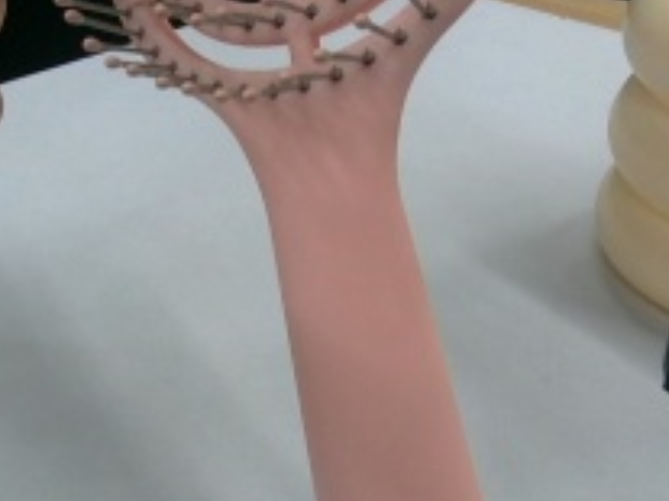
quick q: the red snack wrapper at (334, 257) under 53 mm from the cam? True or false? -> I can't answer that: there isn't a red snack wrapper in the photo.
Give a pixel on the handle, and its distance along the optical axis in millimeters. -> (376, 405), 113 mm
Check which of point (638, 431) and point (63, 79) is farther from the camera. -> Point (63, 79).
